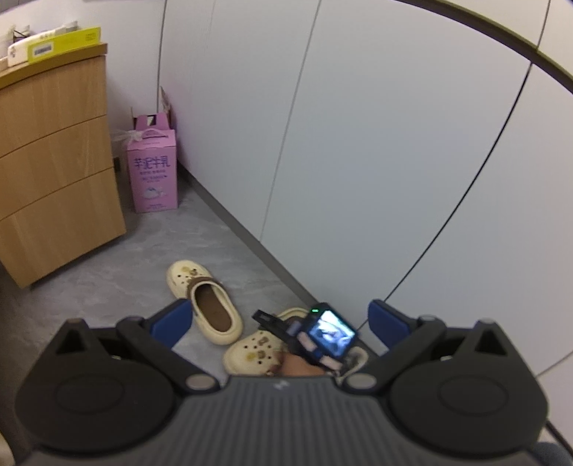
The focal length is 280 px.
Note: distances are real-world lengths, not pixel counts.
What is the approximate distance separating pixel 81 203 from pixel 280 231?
520 millimetres

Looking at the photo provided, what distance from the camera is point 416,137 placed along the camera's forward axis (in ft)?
1.161

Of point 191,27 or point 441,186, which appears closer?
point 441,186

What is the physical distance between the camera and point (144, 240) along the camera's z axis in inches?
30.78

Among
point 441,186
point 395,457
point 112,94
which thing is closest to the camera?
point 395,457

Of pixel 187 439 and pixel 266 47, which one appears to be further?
pixel 266 47

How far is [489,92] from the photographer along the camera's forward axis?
0.807ft

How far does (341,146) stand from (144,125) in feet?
2.155

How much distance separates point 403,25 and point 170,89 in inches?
32.13

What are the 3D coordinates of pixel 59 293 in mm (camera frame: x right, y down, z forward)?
(-639, 168, 567)

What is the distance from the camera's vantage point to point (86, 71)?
37.5cm

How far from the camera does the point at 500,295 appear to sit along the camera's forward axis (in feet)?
1.080

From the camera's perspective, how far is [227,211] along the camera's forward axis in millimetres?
863

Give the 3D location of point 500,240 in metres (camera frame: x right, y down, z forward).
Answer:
(0.308, 0.009, 0.308)

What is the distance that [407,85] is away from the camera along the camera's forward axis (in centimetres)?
32.9

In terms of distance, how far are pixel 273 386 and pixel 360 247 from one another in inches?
18.63

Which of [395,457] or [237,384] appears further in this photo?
[237,384]

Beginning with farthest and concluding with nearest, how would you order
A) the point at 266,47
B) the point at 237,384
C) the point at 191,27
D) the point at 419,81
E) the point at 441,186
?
1. the point at 191,27
2. the point at 266,47
3. the point at 441,186
4. the point at 419,81
5. the point at 237,384

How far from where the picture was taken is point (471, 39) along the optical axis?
22.8 centimetres

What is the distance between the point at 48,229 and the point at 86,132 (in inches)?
10.37

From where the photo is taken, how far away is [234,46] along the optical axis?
1.745 feet

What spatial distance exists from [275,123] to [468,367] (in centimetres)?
56.2

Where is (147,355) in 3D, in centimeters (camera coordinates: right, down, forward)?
(-4.2, 3.7, 6.9)
